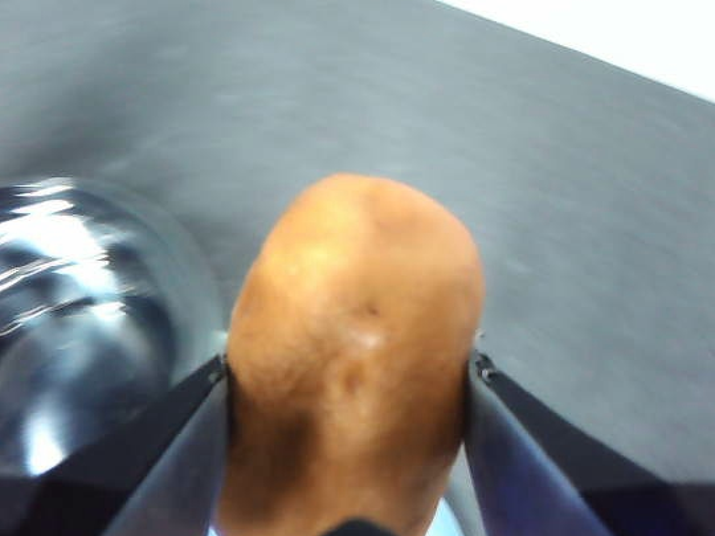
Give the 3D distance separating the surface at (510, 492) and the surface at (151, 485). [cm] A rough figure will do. 6 cm or so.
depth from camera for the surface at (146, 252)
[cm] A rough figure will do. 39 cm.
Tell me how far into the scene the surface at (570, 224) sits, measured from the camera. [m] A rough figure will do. Roughly 0.57 m from the viewpoint.
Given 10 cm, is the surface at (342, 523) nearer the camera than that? Yes
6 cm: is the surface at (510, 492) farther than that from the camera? Yes
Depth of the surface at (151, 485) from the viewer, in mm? 85 mm or so.
